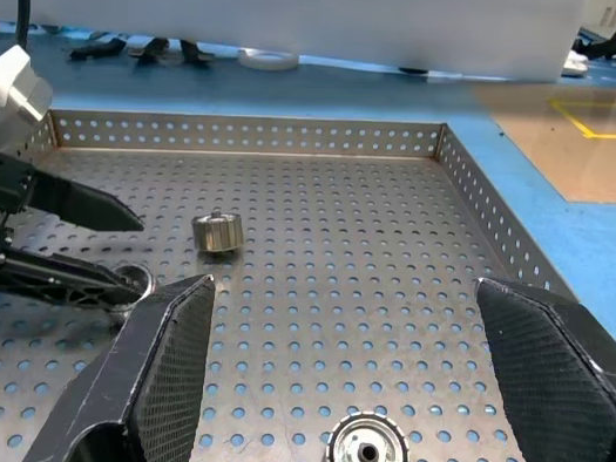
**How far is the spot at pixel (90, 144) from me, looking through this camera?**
455 mm from the camera.

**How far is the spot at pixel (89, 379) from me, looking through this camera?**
63 mm from the camera.

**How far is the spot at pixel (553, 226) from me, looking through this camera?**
396 mm from the camera.

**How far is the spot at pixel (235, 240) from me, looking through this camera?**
321 mm from the camera.

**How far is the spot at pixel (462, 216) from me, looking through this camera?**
398 mm from the camera.

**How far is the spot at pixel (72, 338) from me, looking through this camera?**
256 mm from the camera.

